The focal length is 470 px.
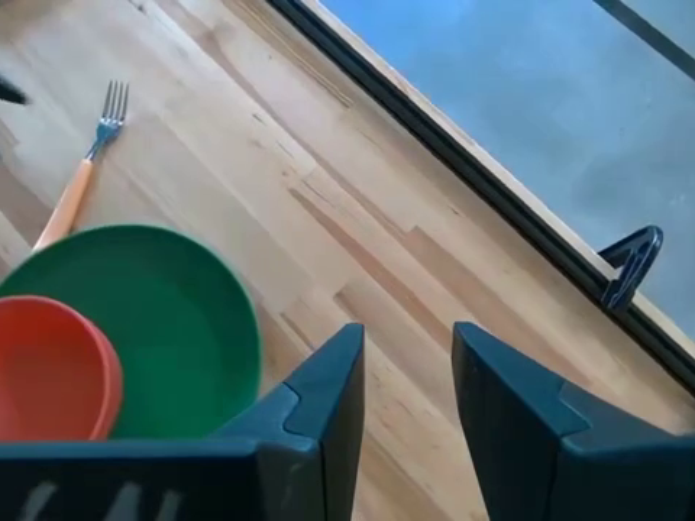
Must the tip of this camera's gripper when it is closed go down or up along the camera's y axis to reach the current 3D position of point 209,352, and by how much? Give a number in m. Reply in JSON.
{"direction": "down", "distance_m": 0.068}

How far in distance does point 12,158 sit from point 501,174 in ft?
1.693

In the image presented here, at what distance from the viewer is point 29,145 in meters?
0.512

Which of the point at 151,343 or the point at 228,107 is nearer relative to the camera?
the point at 151,343

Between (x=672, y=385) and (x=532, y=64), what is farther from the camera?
(x=532, y=64)

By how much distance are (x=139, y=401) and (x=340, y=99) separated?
37.2 centimetres

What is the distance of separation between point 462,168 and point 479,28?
1480mm

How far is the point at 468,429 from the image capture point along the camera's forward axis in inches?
3.67

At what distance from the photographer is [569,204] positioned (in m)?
1.514

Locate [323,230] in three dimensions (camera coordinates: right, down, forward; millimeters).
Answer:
(-24, -31, 489)

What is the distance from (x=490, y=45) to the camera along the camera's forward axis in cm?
169.2

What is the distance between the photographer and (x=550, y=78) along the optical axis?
5.422 ft

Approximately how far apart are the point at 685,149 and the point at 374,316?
1665mm

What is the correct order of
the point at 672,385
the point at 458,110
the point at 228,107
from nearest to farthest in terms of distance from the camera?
the point at 672,385 < the point at 228,107 < the point at 458,110

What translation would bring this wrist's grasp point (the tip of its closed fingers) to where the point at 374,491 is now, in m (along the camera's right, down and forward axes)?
(0.008, 0.188, 0.312)

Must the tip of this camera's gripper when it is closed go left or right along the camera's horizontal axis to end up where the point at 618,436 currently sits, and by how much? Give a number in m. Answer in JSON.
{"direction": "right", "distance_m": 0.018}

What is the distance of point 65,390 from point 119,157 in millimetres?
239

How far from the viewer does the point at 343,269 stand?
18.82 inches

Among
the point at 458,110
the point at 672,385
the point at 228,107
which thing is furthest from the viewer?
the point at 458,110

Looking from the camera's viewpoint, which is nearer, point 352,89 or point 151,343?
point 151,343

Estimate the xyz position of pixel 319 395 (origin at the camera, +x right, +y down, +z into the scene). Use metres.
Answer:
(-0.004, 0.020, 0.070)

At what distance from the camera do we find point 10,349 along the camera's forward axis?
1.355 feet

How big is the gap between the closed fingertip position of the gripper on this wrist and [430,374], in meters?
0.359

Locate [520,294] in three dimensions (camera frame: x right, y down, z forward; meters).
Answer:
(0.177, 0.035, 0.473)

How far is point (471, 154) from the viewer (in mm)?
502

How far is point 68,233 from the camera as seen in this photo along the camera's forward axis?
482 millimetres
